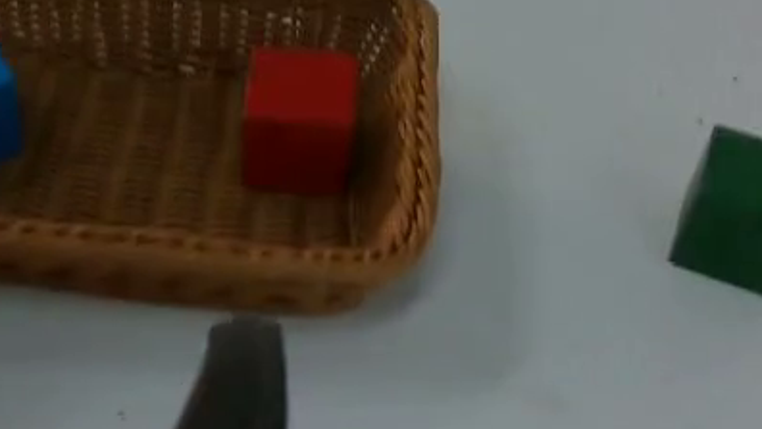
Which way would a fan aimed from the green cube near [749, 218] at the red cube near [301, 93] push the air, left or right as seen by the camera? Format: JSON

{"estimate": "left"}

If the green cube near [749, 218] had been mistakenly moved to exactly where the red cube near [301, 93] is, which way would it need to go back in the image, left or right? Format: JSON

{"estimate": "right"}

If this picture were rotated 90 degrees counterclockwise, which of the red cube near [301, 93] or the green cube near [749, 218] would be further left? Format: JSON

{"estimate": "the red cube"}

